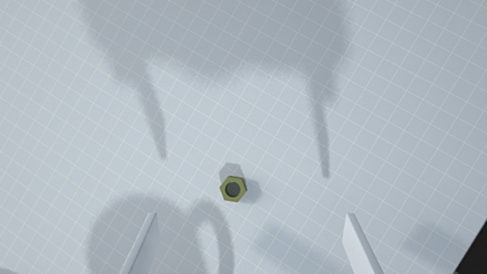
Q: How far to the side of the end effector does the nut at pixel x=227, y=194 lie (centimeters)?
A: 1.6 centimeters to the left
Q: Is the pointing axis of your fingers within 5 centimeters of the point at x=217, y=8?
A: No
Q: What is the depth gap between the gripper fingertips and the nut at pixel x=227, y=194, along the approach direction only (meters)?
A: 0.037 meters
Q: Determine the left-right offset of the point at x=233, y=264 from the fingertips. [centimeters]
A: 1.2 centimeters to the left
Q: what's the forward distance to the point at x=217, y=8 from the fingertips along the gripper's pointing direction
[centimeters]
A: 10.3 centimeters
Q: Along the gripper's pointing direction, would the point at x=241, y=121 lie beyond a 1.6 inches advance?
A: Yes
